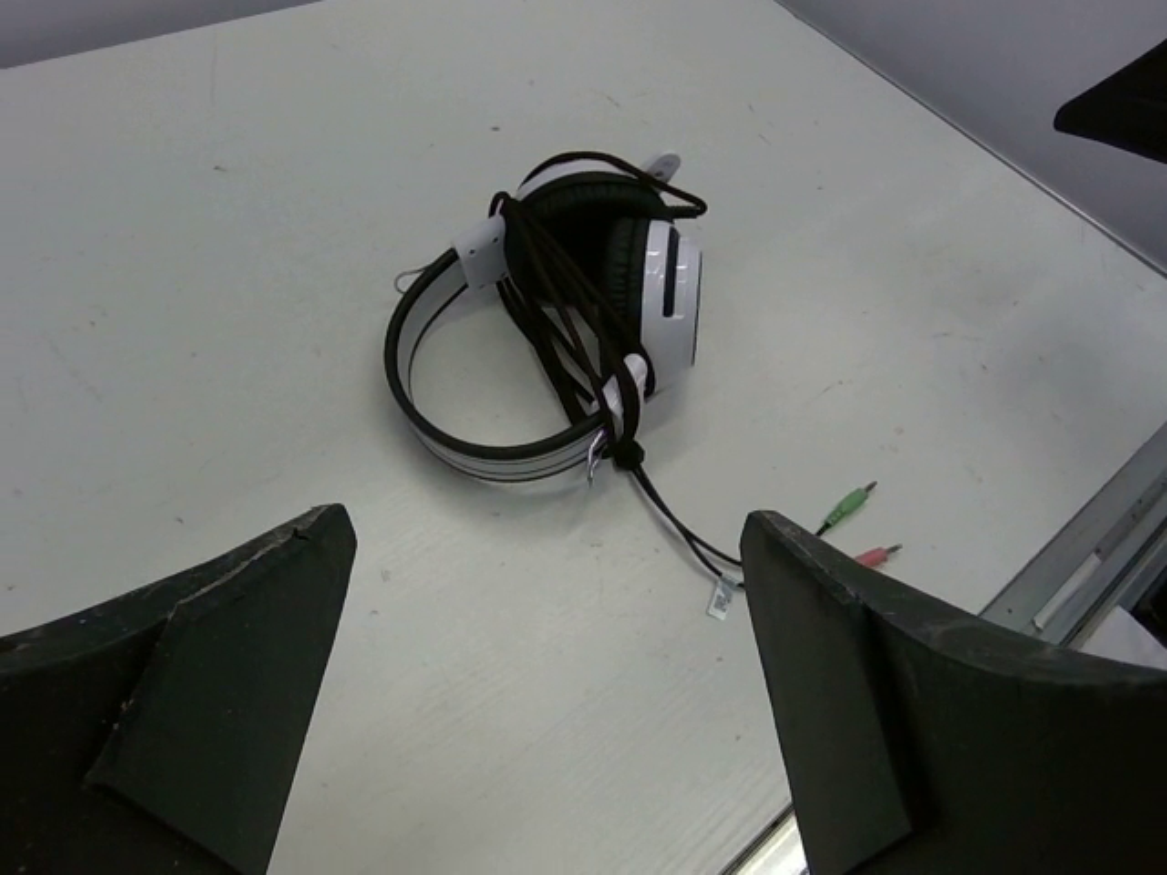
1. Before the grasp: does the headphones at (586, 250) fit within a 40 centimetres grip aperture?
yes
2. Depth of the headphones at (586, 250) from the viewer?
419 millimetres
